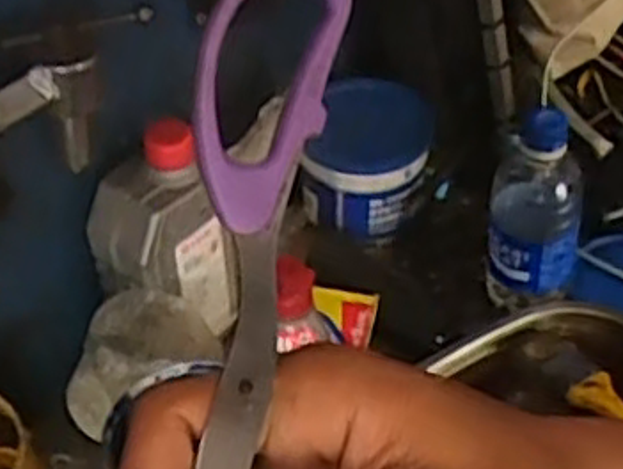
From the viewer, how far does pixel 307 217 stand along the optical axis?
811 millimetres

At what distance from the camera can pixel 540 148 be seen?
659 millimetres

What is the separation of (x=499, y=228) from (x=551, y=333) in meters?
0.084

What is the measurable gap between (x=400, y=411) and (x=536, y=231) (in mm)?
472

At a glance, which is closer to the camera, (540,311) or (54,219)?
(54,219)

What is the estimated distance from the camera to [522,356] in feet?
2.314

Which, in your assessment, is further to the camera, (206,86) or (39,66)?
(39,66)

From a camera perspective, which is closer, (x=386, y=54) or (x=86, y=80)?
(x=86, y=80)

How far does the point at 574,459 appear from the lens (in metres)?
0.281

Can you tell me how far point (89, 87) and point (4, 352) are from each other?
169 millimetres

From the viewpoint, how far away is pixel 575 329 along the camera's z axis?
0.718 meters

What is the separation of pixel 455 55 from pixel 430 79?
36 millimetres

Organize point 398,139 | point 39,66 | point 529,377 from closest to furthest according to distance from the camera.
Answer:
point 39,66 → point 529,377 → point 398,139

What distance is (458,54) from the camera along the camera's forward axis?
2.884ft

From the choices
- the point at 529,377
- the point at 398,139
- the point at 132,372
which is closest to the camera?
the point at 132,372

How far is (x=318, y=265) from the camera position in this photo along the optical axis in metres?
0.822

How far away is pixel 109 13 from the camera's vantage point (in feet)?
1.868

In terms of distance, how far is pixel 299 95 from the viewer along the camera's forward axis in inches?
10.06

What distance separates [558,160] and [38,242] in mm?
331

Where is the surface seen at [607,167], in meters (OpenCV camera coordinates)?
(0.232, -0.052, 0.791)

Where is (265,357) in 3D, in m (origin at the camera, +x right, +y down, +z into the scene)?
(-0.011, 0.031, 0.252)

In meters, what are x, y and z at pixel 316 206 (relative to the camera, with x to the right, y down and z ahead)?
(0.005, -0.021, 0.799)

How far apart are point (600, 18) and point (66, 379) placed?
0.491m
